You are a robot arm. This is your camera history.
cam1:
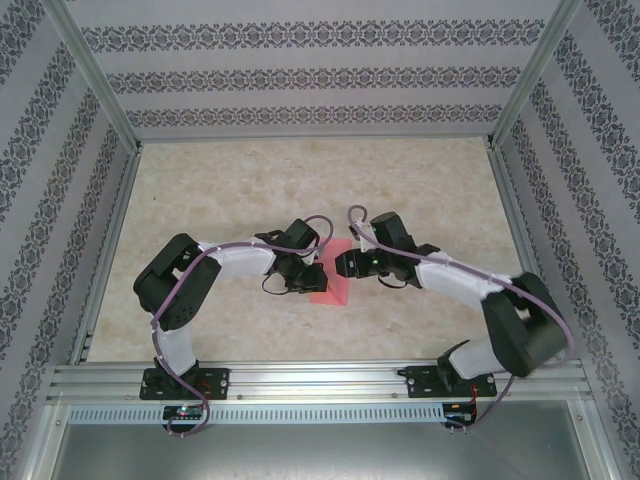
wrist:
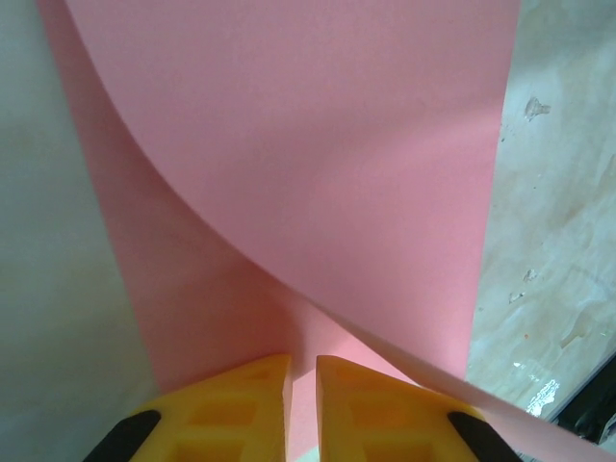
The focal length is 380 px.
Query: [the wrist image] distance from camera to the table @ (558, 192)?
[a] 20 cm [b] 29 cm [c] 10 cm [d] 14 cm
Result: [d] 14 cm
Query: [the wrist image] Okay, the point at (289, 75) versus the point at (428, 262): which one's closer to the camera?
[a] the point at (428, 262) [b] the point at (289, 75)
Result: [b] the point at (289, 75)
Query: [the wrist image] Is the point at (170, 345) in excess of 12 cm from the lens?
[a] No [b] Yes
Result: [a] No
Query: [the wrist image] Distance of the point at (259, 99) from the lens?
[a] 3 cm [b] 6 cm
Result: [b] 6 cm
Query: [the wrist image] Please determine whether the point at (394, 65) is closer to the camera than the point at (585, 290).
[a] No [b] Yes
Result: [b] Yes
